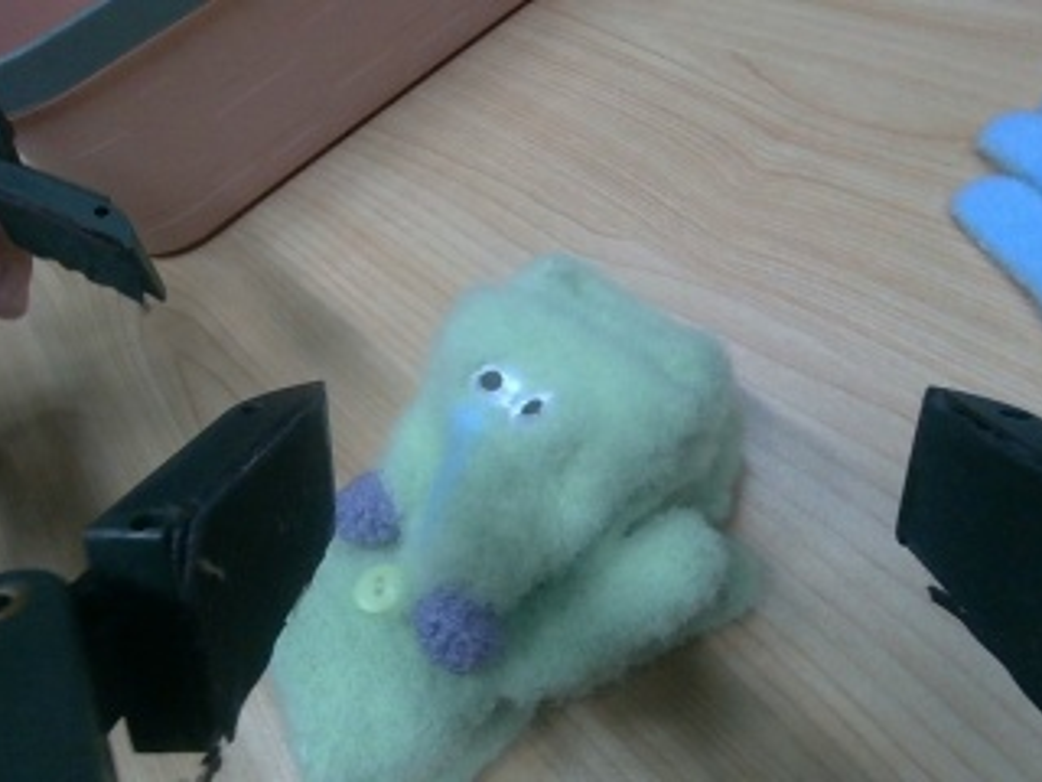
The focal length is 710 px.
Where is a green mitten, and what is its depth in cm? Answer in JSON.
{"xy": [529, 562], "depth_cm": 13.5}
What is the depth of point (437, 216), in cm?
26.0
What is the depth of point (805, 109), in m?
0.241
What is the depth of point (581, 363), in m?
0.141
